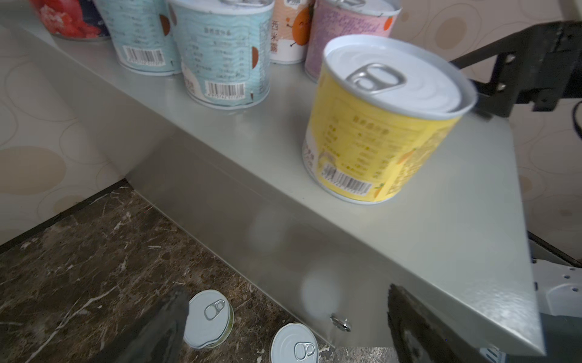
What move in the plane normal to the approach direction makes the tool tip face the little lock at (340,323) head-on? Right 62 millimeters; down 155 millimeters
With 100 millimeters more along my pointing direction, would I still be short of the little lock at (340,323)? No
